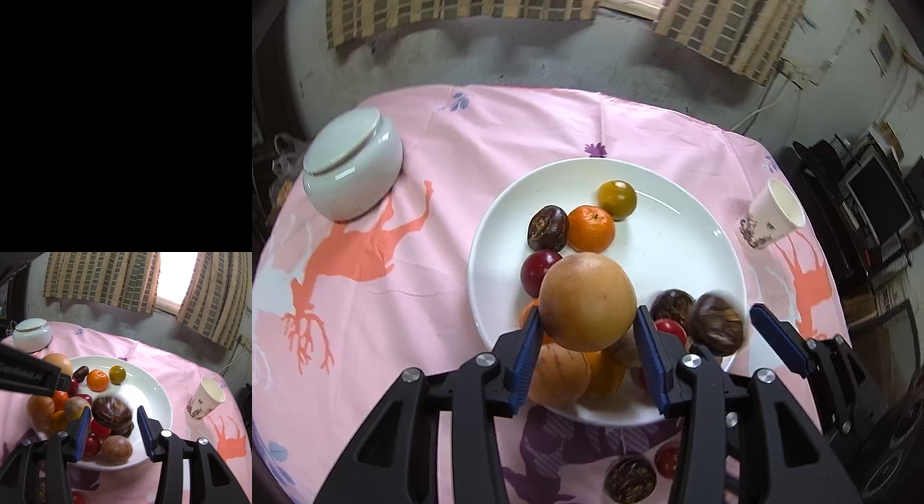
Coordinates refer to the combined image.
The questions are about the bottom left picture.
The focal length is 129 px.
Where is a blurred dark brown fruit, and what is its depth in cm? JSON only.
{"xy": [112, 410], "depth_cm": 10.6}
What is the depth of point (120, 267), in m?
0.534
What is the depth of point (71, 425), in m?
0.091
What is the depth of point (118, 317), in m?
0.869
